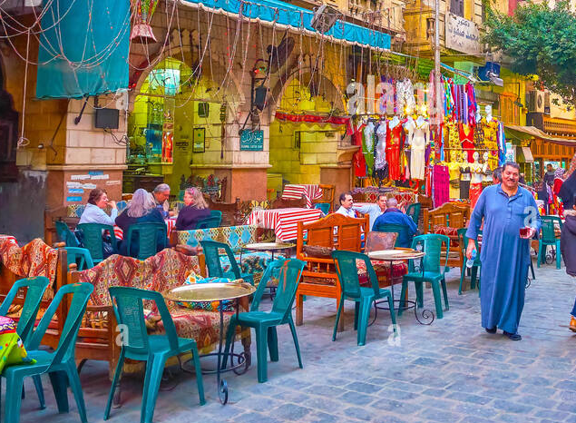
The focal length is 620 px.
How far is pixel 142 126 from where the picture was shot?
650 inches

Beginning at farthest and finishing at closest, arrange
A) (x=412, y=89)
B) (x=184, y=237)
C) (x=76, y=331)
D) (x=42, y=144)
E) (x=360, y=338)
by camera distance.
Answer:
1. (x=412, y=89)
2. (x=42, y=144)
3. (x=184, y=237)
4. (x=360, y=338)
5. (x=76, y=331)

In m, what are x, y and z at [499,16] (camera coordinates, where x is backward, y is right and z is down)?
(-20.48, 7.44, -6.87)

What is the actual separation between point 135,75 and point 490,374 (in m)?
8.68

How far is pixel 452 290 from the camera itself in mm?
10023

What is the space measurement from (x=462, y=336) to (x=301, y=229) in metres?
2.69

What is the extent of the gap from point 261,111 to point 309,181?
3118mm

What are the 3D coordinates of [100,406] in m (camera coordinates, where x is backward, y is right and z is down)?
(-5.45, -1.43, 1.51)

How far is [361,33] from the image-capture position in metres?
13.9

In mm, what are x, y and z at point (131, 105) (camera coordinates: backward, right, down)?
(-11997, -2833, -1995)

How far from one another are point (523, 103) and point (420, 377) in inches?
815

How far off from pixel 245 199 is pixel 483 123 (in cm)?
632

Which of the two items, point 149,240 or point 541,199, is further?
point 541,199

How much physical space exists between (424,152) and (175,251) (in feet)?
30.1

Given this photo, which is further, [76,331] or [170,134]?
[170,134]

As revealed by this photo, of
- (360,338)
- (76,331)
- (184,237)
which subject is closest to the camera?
(76,331)

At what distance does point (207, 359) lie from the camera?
674cm

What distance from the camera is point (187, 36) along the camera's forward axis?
42.5ft

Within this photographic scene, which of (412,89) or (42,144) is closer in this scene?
(42,144)

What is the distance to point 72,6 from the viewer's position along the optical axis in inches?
404

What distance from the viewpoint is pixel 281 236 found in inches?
430

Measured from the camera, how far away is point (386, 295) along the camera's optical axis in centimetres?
800

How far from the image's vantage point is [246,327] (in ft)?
19.6
